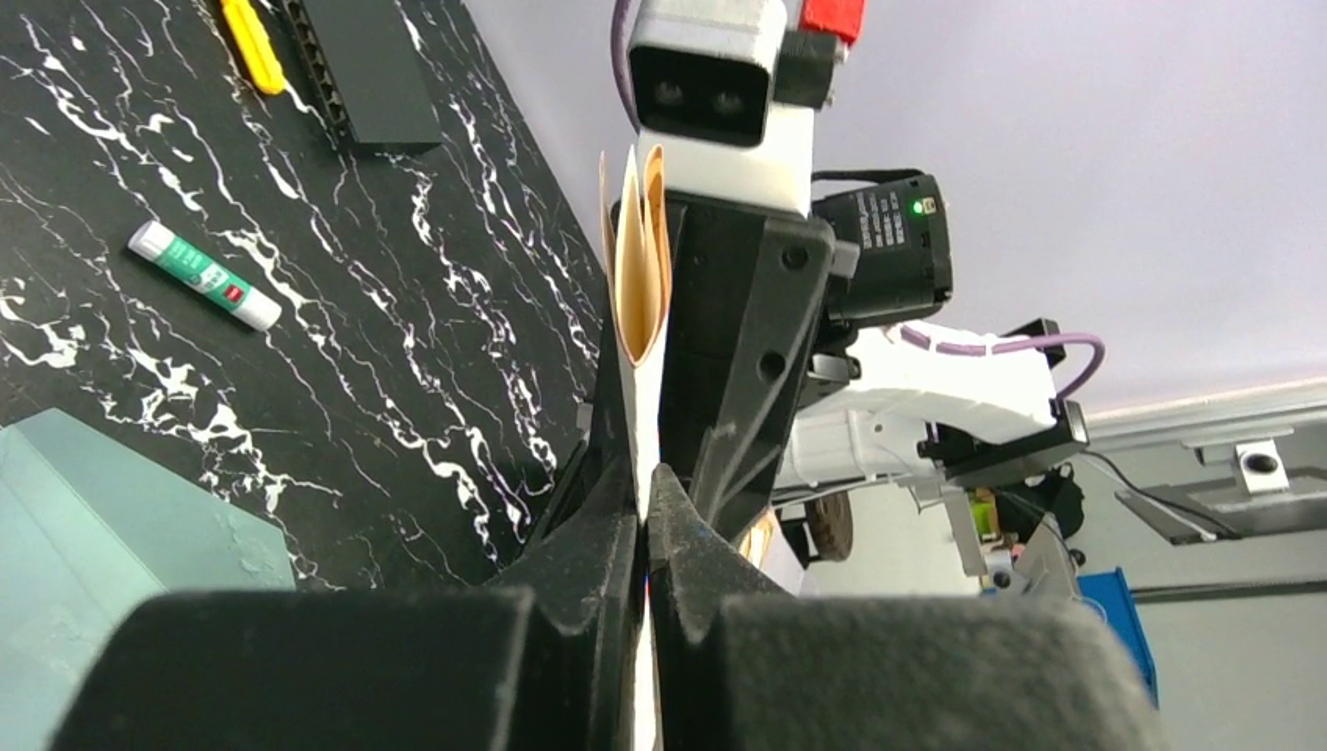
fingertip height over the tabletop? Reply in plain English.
The tips are 0.320 m up.
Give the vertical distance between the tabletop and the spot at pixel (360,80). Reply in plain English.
It's 0.026 m up.
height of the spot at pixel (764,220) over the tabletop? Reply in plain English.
It's 0.342 m up.
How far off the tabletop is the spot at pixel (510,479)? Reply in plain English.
It's 0.000 m up.
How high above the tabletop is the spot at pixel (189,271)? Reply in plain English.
It's 0.015 m up.
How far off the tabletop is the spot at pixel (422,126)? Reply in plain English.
Its height is 0.026 m.
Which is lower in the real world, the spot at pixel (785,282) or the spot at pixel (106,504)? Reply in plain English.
The spot at pixel (106,504) is lower.
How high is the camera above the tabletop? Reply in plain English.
It's 0.391 m up.
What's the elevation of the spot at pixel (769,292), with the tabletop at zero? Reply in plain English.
Its height is 0.339 m.
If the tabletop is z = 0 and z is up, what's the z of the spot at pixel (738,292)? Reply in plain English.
Its height is 0.330 m.
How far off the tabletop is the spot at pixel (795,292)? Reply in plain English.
It's 0.346 m up.
